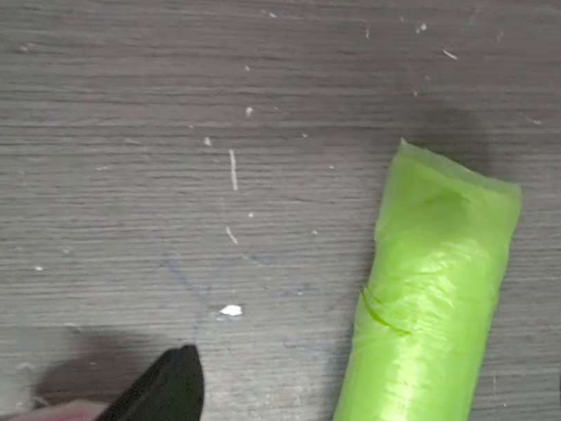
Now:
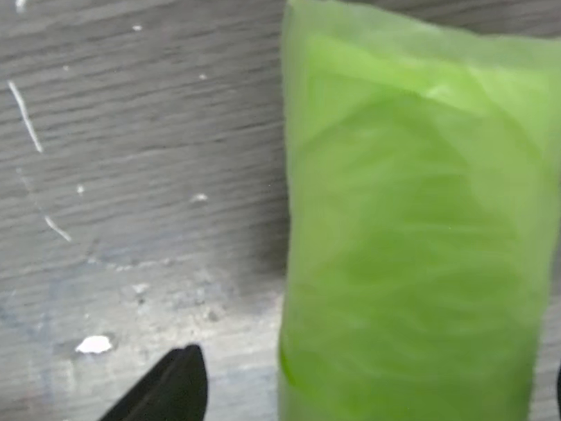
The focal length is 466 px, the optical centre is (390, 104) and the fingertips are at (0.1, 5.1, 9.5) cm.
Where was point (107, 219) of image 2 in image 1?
[260, 235]
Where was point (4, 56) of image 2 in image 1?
[232, 136]
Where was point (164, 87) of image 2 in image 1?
[310, 168]
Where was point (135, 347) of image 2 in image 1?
[253, 316]
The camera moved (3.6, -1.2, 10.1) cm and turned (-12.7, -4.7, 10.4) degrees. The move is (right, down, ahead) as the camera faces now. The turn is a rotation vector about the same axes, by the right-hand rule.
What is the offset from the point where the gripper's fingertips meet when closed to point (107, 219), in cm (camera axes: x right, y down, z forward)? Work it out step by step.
Match in image 1: (260, 235)
Lens distortion: small
Corrected for the turn = (260, 235) rotated by (12.7, 4.7, -10.4) degrees = (320, 144)
Shift in x = 320 − 107 = 213 px
Pixels from centre = 320 − 390 = -70 px
Depth = (focal length × move right − pixels from centre × move ahead) / shift = (466 × 3.6 − (-70) × 10.1) / 213 = (1677.6 − (-707)) / 213 = 2384.6 / 213 = 11.2 cm
Right of the camera ≈ -6.8 cm
Down from the camera ≈ 2.6 cm
From the fingertips = (right, down, depth) − fingertips = (-6.8, 2.6, 11.2) − (0.1, 5.1, 9.5) = (-6.9, -2.5, 1.7) cm
Between the fingers? no
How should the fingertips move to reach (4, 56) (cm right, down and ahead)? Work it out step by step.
Match in image 1: (232, 136)
Lens distortion: small
Corrected for the turn = (232, 136) rotated by (12.7, 4.7, -10.4) degrees = (272, 57)
Shift in x = 272 − 4 = 268 px
Pixels from centre = 272 − 390 = -118 px
Depth = (focal length × move right − pixels from centre × move ahead) / shift = (466 × 3.6 − (-118) × 10.1) / 268 = (1677.6 − (-1191.8)) / 268 = 2869.4 / 268 = 10.7 cm
Right of the camera = (x − centre x) × depth / focal length = (4 − 390) × 10.7 / 466 = -8.9 cm
Down from the camera = (y − centre y) × depth / focal length = (56 − 104) × 10.7 / 466 = -1.1 cm
From the fingertips = (right, down, depth) − fingertips = (-8.9, -1.1, 10.7) − (0.1, 5.1, 9.5) = (-9.0, -6.2, 1.2) cm
Between the fingers? no
